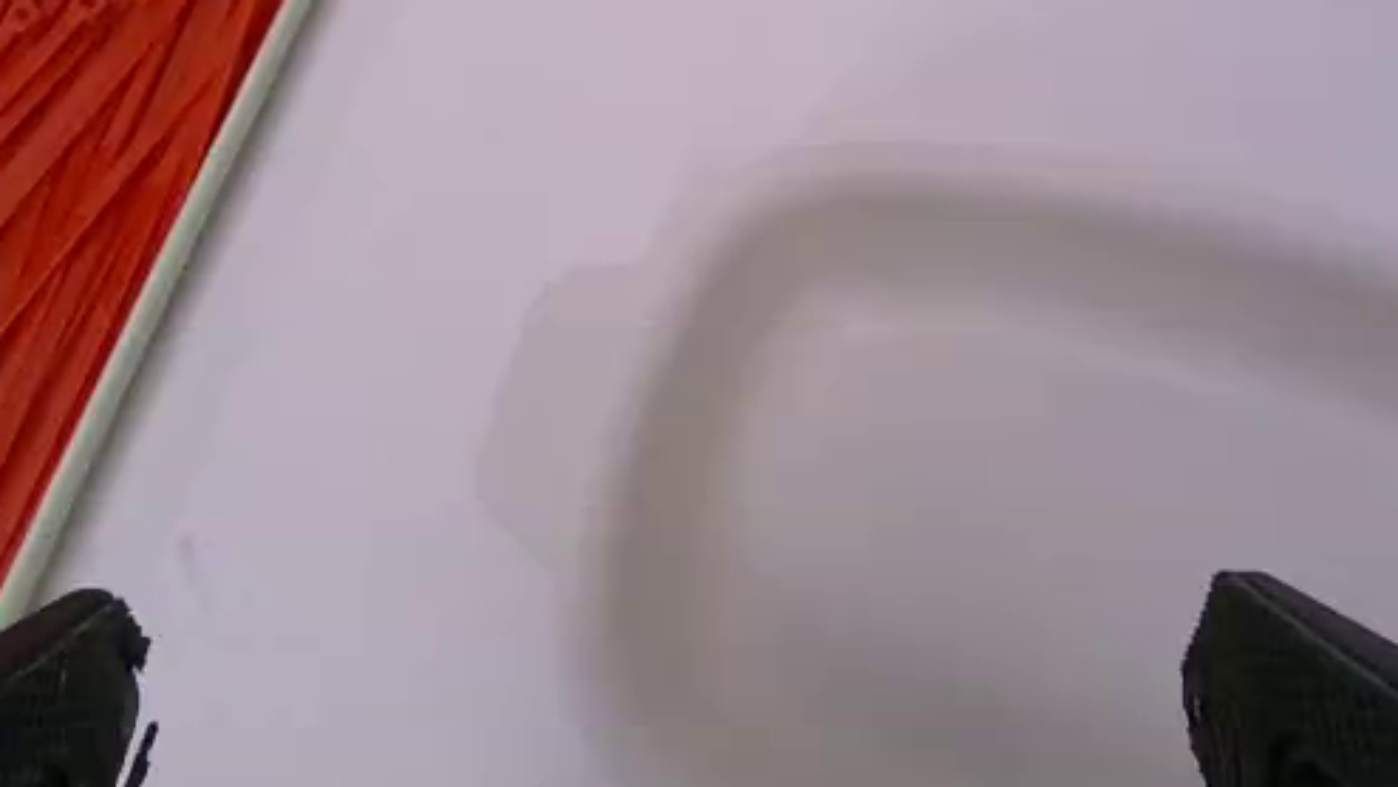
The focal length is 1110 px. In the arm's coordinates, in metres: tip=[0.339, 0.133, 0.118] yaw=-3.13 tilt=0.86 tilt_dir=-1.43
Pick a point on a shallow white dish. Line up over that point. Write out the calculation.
Shallow white dish: at (1025, 457)
Where the gripper would land: (786, 685)
Gap right in the image ≈ 0.054 m
Gap up in the image ≈ 0.045 m
Image right, in the arm's axes = (cos(yaw), sin(yaw)) = (cos(-3.13), sin(-3.13)) = (-1.000, -0.012)
Image up, in the arm's axes = (-sin(yaw), cos(yaw)) = (0.012, -1.000)
Move = gap right * image right + gap up * image up = 0.054 * (-1.000, -0.012) + 0.045 * (0.012, -1.000) = (-0.053, -0.046) m
New position = tip + move = (0.339, 0.133) + (-0.053, -0.046) = (0.286, 0.087) m
Distance to move = sqrt((-0.053)^2 + (-0.046)^2) = 0.070 m
Already lined up (within 0.02 m)? 0.070 >= 0.02, so no
